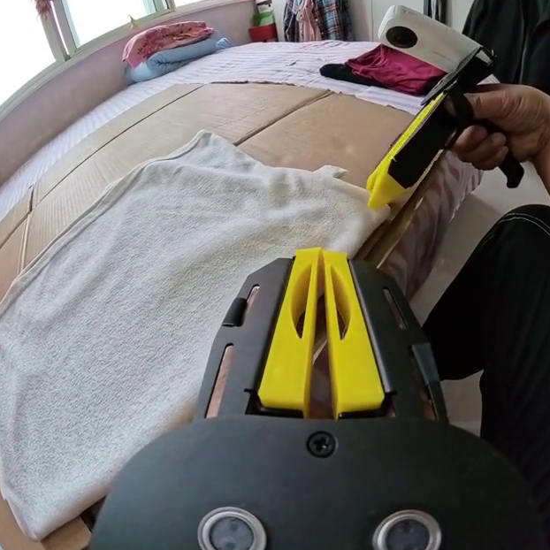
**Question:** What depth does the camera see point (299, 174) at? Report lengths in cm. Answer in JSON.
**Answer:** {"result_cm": 35.8}

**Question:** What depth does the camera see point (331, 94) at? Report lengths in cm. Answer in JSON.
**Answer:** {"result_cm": 59.3}

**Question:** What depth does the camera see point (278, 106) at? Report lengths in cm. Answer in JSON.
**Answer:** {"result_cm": 59.4}

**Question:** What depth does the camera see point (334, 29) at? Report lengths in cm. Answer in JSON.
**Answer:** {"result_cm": 166.8}

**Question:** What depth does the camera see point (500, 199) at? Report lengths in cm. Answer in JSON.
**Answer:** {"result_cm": 114.8}

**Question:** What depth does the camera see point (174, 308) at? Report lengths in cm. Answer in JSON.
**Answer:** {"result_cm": 31.3}

